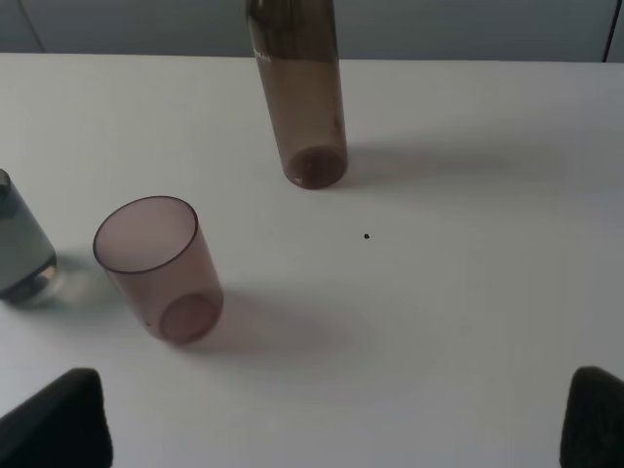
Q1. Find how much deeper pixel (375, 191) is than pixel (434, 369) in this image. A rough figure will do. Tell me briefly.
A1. Compared with pixel (434, 369), pixel (375, 191) is farther from the lens by 13 cm.

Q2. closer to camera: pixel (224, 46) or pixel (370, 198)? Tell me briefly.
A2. The nearer to the camera, of pixel (224, 46) and pixel (370, 198), is pixel (370, 198).

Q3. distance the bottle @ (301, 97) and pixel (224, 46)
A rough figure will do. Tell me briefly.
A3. distance from the bottle @ (301, 97) to pixel (224, 46) is roughly 42 cm

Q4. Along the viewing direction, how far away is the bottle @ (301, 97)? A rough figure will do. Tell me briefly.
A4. Seen from the camera, the bottle @ (301, 97) lies at a depth of 46 cm.

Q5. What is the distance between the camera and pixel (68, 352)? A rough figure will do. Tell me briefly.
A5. The range from the camera to pixel (68, 352) is 43 cm.

